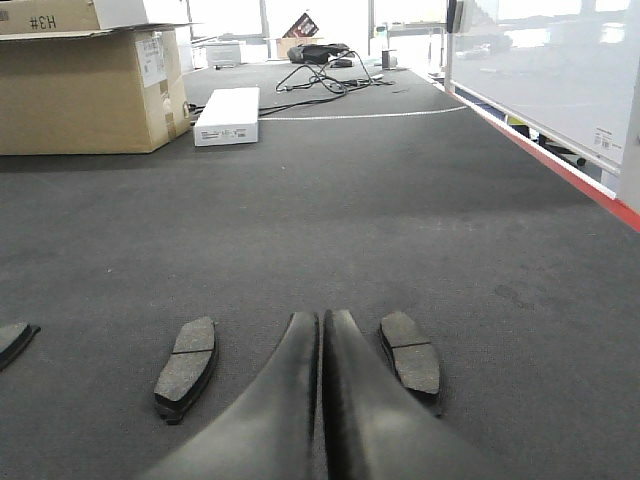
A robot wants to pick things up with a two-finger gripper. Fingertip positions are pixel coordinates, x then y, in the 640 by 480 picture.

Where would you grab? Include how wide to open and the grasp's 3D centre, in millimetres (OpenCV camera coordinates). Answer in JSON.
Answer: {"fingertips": [[376, 362], [444, 354]], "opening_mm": 56, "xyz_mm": [73, 108, 393]}

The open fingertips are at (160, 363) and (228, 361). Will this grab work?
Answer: Yes

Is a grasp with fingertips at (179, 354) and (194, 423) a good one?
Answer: No

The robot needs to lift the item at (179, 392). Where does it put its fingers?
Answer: [[159, 365], [228, 362]]

